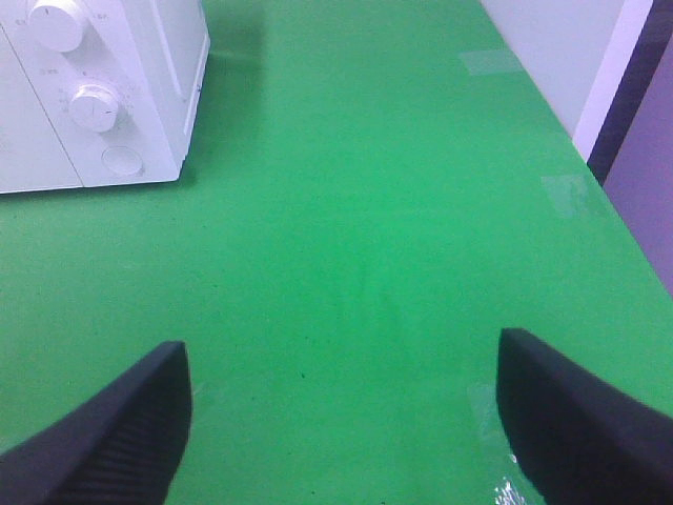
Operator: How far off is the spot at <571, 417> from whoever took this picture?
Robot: approximately 8.9 centimetres
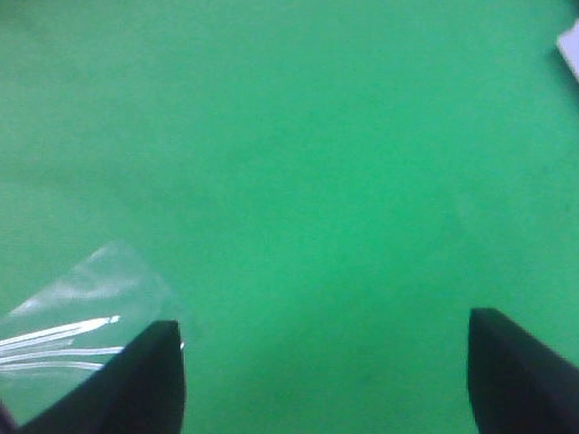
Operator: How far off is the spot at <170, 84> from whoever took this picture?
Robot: approximately 27.3 centimetres
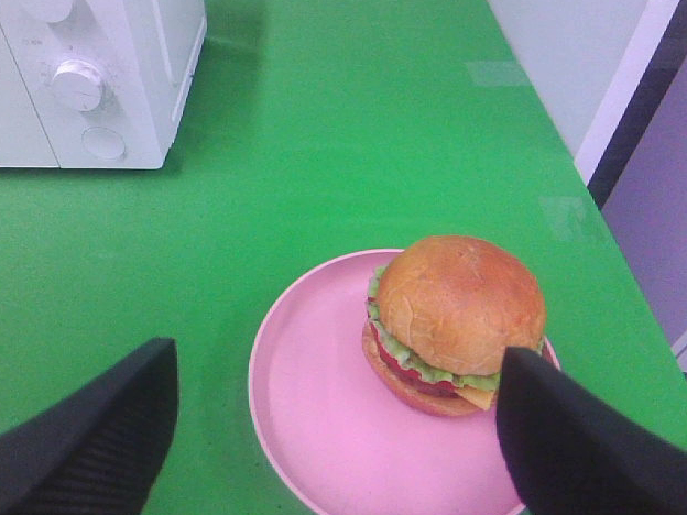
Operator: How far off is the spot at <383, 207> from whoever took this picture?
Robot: approximately 50.3 centimetres
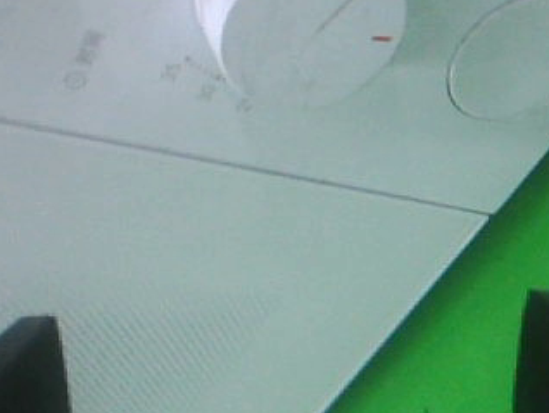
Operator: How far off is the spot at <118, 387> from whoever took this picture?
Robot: approximately 24.5 centimetres
